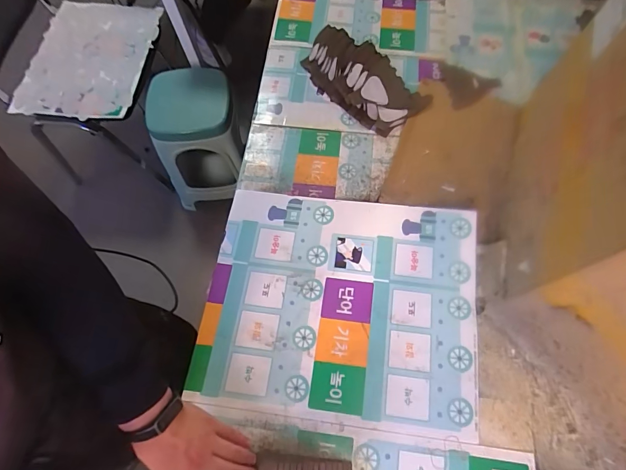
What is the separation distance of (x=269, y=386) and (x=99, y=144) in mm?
1173

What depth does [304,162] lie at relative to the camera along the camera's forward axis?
0.744 meters

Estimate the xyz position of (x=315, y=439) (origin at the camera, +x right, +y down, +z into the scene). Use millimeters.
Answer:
(4, 308, 542)

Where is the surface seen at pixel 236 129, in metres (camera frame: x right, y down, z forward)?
(-0.260, -0.359, 1.250)

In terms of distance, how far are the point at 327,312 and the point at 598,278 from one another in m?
0.383

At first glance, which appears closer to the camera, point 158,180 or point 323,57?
point 323,57

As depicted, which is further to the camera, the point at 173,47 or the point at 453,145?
the point at 173,47

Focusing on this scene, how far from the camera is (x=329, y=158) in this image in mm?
749

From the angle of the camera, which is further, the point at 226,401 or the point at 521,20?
the point at 521,20

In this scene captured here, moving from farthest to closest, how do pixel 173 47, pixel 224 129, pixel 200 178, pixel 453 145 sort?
1. pixel 200 178
2. pixel 173 47
3. pixel 224 129
4. pixel 453 145

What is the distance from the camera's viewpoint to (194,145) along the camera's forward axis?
1235mm

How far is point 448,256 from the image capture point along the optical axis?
637 millimetres

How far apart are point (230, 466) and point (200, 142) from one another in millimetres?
1014

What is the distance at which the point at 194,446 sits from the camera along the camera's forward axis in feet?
1.517

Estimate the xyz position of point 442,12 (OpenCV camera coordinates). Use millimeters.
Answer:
(332, -569, 908)

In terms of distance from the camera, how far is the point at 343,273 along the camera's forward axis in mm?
641

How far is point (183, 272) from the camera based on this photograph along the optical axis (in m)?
1.638

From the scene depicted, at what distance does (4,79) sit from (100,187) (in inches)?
17.68

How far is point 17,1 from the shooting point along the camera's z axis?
1.288 metres

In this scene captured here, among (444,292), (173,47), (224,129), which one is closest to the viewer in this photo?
(444,292)

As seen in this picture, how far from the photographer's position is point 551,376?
51.1 centimetres

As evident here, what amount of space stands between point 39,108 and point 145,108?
0.313 meters

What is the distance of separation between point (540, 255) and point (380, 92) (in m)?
0.463
